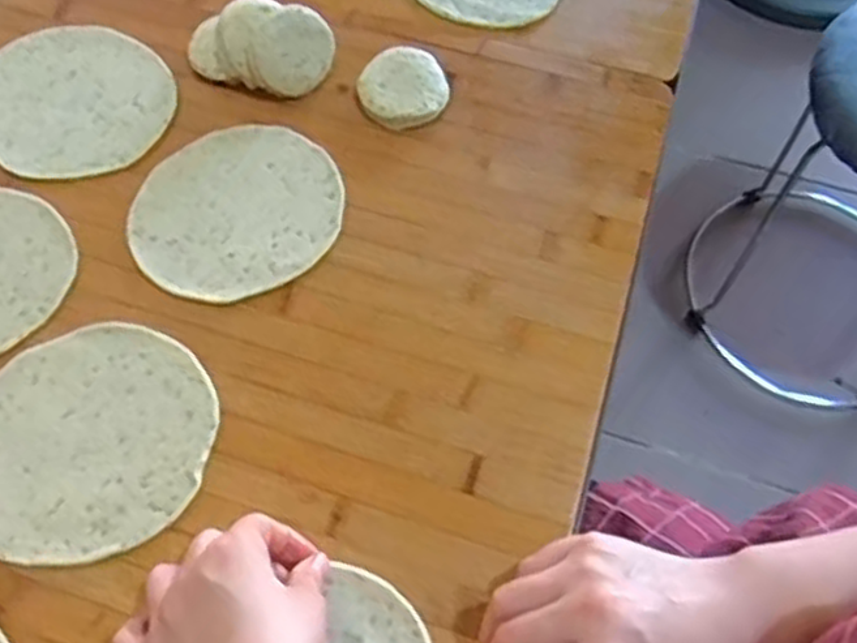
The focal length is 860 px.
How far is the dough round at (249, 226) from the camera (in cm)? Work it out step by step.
Edge pixels: (127, 215), (345, 215)
Actual size ~ 14.1 cm
Size in the image = 345 - 127 = 218 px
Depth = focal length * actual size / size in the image = 860 * 14.1 / 218 = 55.6 cm
